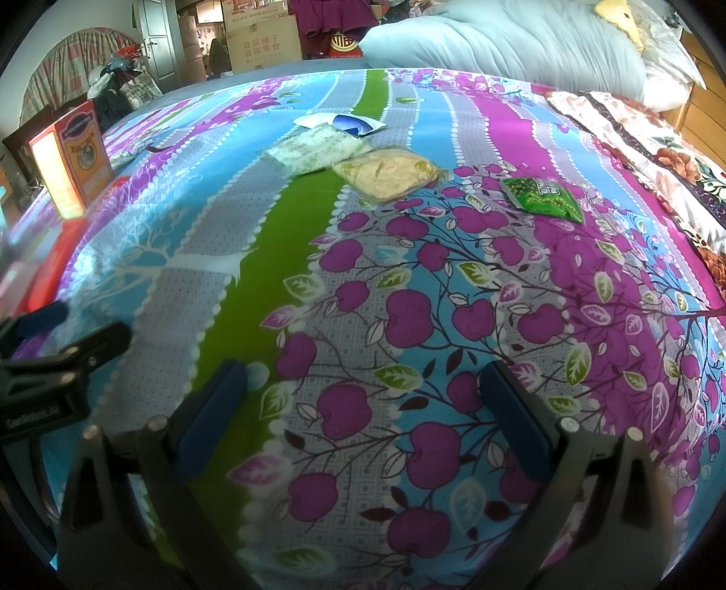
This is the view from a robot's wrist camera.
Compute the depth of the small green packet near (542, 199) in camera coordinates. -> 16.1 centimetres
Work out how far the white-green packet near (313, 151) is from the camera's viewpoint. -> 21.5 centimetres
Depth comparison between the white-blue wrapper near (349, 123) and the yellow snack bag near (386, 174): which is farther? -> the white-blue wrapper
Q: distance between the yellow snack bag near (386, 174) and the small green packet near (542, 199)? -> 11.5 centimetres
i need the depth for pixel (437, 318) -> 11.5 centimetres
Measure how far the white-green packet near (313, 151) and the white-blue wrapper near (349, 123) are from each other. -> 6.8 centimetres
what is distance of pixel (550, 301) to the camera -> 11.8 centimetres
